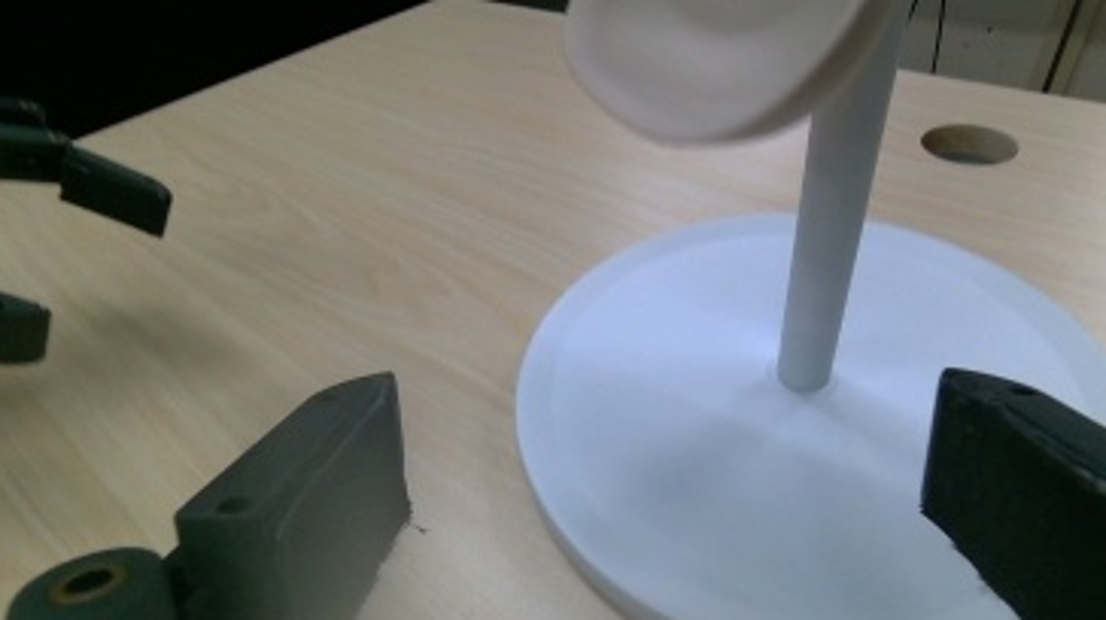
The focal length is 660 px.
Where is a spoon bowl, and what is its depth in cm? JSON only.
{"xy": [709, 59], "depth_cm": 15.2}
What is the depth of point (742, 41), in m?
0.150
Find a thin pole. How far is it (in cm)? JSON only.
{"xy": [837, 229], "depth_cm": 18.8}
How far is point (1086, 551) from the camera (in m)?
0.070
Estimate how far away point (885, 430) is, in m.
0.216
